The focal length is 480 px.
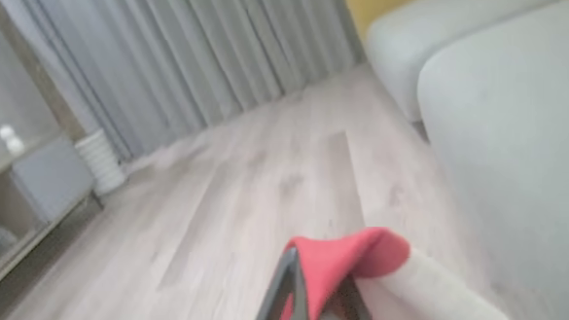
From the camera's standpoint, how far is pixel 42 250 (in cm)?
252.4

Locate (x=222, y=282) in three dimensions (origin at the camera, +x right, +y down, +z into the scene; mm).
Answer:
(-189, 372, 1422)

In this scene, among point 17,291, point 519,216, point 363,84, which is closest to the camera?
point 519,216

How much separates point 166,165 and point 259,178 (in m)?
1.124

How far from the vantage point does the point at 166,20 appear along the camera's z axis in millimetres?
3464

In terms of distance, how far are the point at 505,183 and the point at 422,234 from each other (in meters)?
0.551

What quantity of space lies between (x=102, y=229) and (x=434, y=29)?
181.0cm

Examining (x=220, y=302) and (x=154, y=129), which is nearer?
(x=220, y=302)

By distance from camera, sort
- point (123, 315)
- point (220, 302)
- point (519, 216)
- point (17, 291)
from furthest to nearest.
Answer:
1. point (17, 291)
2. point (123, 315)
3. point (220, 302)
4. point (519, 216)

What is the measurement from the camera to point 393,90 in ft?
5.997

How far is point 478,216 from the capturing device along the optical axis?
35.69 inches

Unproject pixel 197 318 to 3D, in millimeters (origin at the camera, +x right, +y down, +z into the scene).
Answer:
(-241, 441, 1293)

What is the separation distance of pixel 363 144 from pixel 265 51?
1742 mm

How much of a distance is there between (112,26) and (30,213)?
1.693m

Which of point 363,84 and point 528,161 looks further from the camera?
point 363,84

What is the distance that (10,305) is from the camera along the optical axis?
6.588 feet

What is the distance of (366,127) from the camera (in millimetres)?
2130

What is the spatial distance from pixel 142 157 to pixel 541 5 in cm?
299.2

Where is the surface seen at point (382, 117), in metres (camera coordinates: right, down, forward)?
(0.443, -0.189, 2.160)

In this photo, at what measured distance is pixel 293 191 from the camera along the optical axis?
6.018 feet

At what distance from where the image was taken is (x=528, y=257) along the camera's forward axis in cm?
59.8

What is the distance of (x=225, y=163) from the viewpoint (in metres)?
2.551

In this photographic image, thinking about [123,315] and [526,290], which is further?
[123,315]
